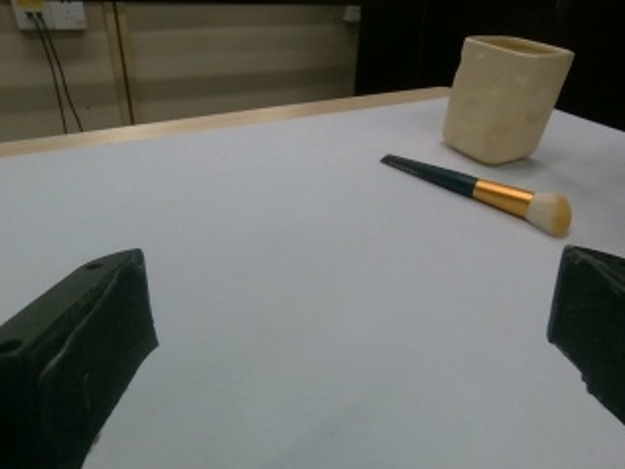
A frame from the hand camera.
Which side of centre, right or left, is the only one the cup is present in?
=> right
If you stood in front of the camera facing into its lens, which hand would be on the side of the cup: left or right?
=> left
With x increasing rightward, is the step dx from the gold ferrule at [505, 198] to the image centre positive?
=> no
If a pan meant to centre the gold ferrule went the wrong way, which edge of the view would the gold ferrule drift toward, left or right?
=> right
Turn the image upside down: which of the gold ferrule or the cup would now appear lower?
=> the cup
